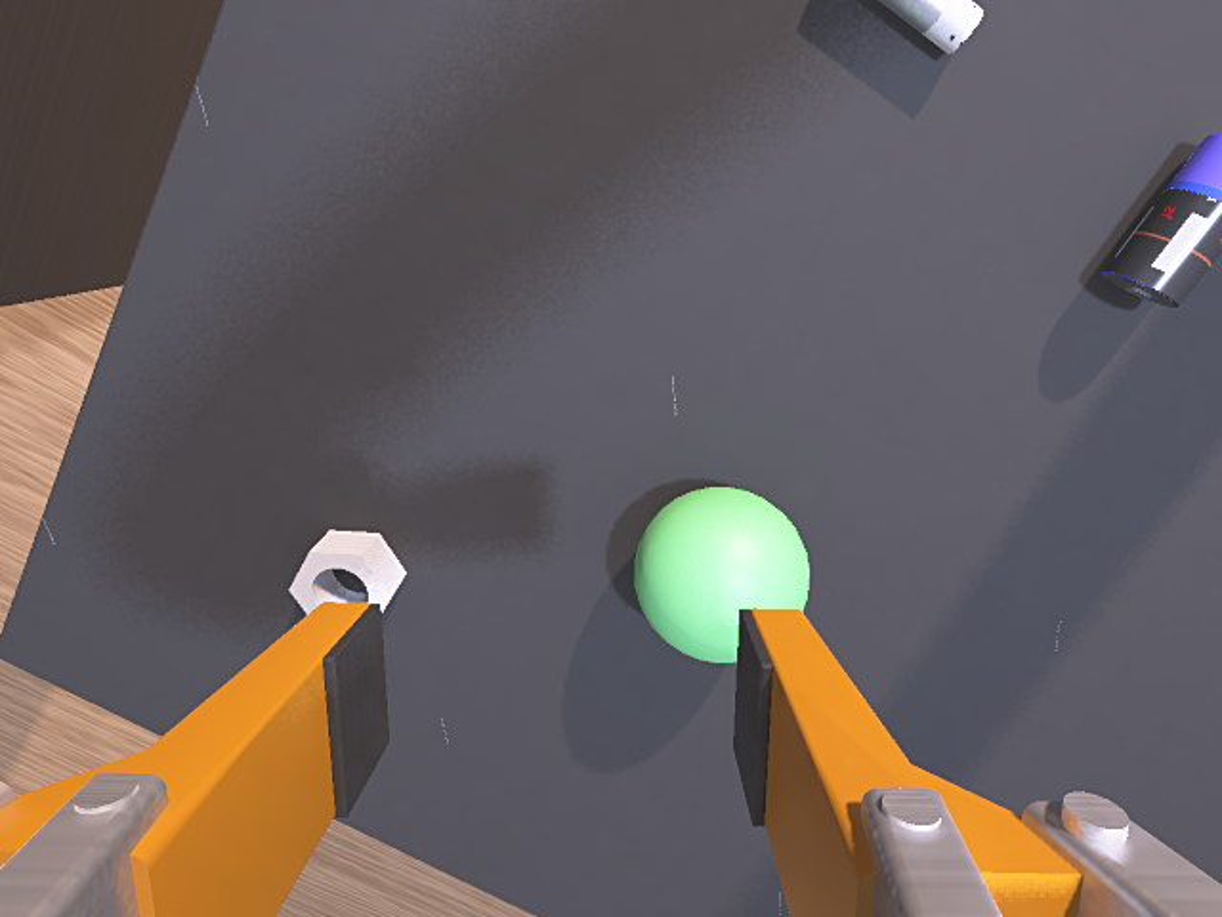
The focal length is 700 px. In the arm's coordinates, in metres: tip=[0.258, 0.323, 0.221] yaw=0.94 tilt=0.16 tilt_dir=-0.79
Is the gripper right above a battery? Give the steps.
Battery: at (1177, 234)
Where the gripper would land: (614, 380)
Offset right in the image ≈ 0.187 m
Offset up in the image ≈ 0.057 m
Image right, in the arm's axes = (cos(yaw), sin(yaw)) = (cos(0.94), sin(0.94)) = (0.590, 0.808)
Image up, in the arm's axes = (-sin(yaw), cos(yaw)) = (-0.808, 0.590)
Move = offset right * image right + offset up * image up = 0.187 * (0.590, 0.808) + 0.057 * (-0.808, 0.590) = (0.064, 0.185) m
New position = tip + move = (0.258, 0.323) + (0.064, 0.185) = (0.322, 0.508) m
Length of the move = sqrt(0.064^2 + 0.185^2) = 0.196 m
Lined up (within 0.02 m)? 0.196 >= 0.02, so no
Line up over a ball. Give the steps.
Ball: at (716, 568)
Where the gripper would land: (614, 380)
Offset right in the image ≈ 0.038 m
Offset up in the image ≈ -0.050 m
Image right, in the arm's axes = (cos(yaw), sin(yaw)) = (cos(0.94), sin(0.94)) = (0.590, 0.808)
Image up, in the arm's axes = (-sin(yaw), cos(yaw)) = (-0.808, 0.590)
Move = offset right * image right + offset up * image up = 0.038 * (0.590, 0.808) + (-0.050) * (-0.808, 0.590) = (0.063, 0.001) m
New position = tip + move = (0.258, 0.323) + (0.063, 0.001) = (0.321, 0.324) m
Length of the move = sqrt(0.063^2 + 0.001^2) = 0.063 m
Lined up to begin with (within 0.02 m)? 0.063 >= 0.02, so no
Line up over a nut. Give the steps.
Nut: at (354, 556)
Where the gripper would land: (614, 380)
Offset right in the image ≈ -0.107 m
Offset up in the image ≈ -0.072 m
Image right, in the arm's axes = (cos(yaw), sin(yaw)) = (cos(0.94), sin(0.94)) = (0.590, 0.808)
Image up, in the arm's axes = (-sin(yaw), cos(yaw)) = (-0.808, 0.590)
Move = offset right * image right + offset up * image up = -0.107 * (0.590, 0.808) + (-0.072) * (-0.808, 0.590) = (-0.005, -0.129) m
New position = tip + move = (0.258, 0.323) + (-0.005, -0.129) = (0.253, 0.194) m
Length of the move = sqrt((-0.005)^2 + (-0.129)^2) = 0.129 m
Lined up to begin with (within 0.02 m)? 0.129 >= 0.02, so no
